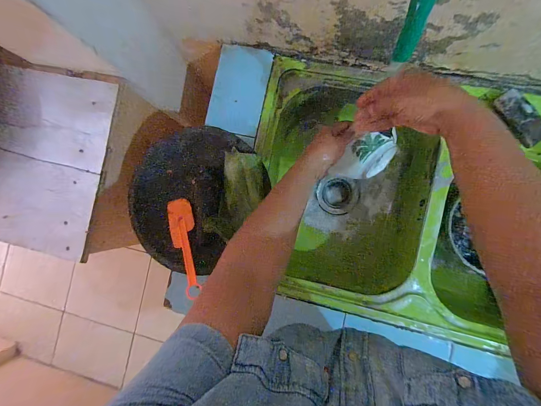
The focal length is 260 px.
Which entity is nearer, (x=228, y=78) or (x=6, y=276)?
(x=228, y=78)

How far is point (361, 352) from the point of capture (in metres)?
0.29

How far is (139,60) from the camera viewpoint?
532 millimetres

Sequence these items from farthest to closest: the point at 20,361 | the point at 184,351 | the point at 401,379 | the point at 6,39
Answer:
the point at 20,361 > the point at 6,39 > the point at 401,379 > the point at 184,351

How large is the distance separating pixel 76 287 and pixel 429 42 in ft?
5.98

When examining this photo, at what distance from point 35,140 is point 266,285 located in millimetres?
551

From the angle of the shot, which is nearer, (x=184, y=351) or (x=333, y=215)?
(x=184, y=351)

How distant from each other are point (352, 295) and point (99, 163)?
547mm

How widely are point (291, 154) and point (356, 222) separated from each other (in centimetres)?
26.2

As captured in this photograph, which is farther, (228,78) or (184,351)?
(228,78)

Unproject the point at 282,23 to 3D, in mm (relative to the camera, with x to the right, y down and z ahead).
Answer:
(22, -317, 457)

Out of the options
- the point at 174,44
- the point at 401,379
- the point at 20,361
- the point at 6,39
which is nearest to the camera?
the point at 401,379

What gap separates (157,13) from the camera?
1.770 feet

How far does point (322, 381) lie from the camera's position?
0.24 metres

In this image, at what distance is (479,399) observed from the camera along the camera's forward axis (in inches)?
7.98

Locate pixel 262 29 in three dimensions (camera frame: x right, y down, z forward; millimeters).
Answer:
(-16, -325, 486)

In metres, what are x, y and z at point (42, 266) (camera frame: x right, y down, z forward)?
(-1.203, 0.337, 1.365)

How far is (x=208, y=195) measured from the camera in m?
0.49

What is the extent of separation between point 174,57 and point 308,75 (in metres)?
0.32

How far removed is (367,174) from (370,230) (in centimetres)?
21.6

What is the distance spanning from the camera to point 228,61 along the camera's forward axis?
54.4 centimetres

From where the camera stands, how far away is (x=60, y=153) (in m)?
0.49

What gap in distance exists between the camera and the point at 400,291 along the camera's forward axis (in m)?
0.51
